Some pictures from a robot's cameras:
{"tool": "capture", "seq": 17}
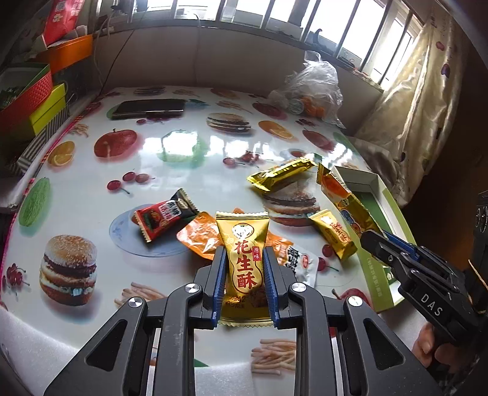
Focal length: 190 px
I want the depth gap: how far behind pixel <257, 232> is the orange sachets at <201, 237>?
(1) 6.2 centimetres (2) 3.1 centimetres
1
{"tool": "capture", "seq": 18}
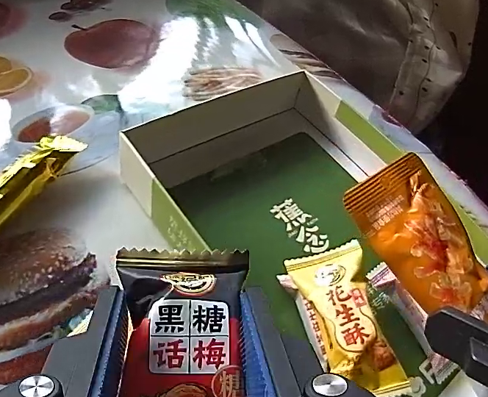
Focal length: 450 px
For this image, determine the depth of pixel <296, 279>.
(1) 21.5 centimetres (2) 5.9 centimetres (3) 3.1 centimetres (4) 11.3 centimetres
1
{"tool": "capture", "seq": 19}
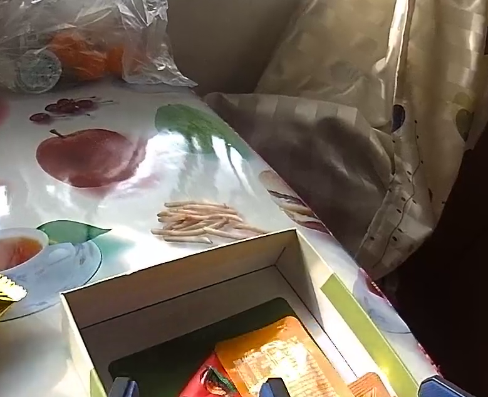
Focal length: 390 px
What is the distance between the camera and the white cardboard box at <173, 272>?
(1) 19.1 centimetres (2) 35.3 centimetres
1
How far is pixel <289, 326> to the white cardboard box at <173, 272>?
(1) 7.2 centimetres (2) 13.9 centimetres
1
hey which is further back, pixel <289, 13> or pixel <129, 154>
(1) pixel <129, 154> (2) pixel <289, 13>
2
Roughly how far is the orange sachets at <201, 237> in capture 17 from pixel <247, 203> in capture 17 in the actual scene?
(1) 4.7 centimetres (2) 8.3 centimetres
2
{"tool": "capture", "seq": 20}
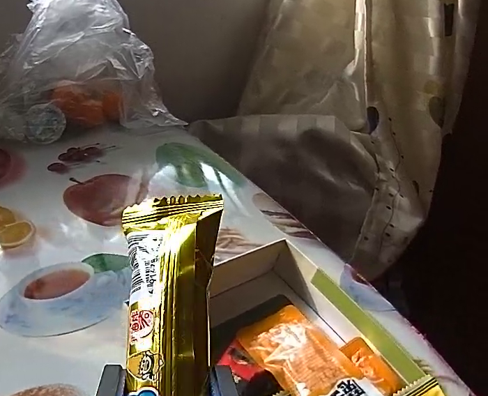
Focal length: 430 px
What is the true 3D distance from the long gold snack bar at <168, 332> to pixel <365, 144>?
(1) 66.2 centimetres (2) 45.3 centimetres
1
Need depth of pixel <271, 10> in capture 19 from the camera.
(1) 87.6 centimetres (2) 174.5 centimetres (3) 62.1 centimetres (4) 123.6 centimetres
3
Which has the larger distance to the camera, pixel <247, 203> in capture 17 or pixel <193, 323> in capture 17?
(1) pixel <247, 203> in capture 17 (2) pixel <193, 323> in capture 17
1
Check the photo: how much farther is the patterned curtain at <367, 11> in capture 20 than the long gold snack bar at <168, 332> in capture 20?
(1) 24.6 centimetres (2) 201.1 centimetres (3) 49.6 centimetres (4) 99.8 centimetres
3
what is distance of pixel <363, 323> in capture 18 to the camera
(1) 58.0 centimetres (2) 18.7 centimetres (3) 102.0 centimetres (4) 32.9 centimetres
2
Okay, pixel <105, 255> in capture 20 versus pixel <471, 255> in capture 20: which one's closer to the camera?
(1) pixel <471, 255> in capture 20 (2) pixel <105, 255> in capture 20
2
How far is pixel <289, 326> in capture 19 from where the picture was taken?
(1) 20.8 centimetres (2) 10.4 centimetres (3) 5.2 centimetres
1
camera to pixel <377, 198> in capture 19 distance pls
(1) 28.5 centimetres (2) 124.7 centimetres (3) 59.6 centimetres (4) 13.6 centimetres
3
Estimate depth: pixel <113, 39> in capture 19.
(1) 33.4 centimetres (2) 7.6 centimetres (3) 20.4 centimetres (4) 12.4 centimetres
1
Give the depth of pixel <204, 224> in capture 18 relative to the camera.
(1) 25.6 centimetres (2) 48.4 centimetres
1
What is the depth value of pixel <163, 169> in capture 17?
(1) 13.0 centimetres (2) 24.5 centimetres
2
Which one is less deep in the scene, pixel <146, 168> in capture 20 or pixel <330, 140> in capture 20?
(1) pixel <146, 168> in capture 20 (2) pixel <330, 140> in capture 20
1
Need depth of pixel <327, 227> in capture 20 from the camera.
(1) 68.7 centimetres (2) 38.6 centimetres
1
